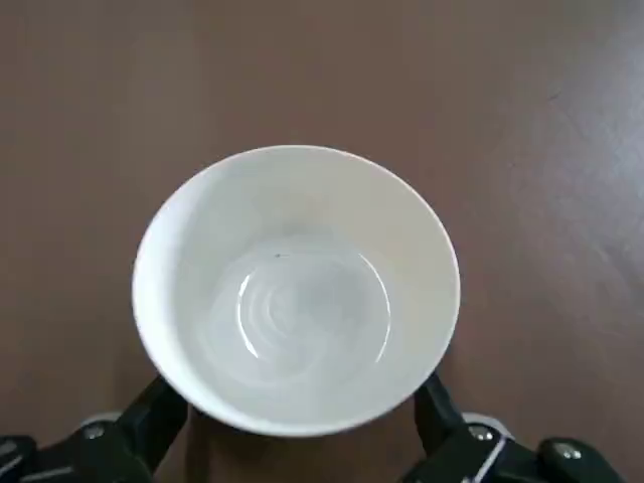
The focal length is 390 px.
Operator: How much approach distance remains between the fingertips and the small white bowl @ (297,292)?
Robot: 0.04 meters
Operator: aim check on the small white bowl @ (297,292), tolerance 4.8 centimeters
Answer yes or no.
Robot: yes
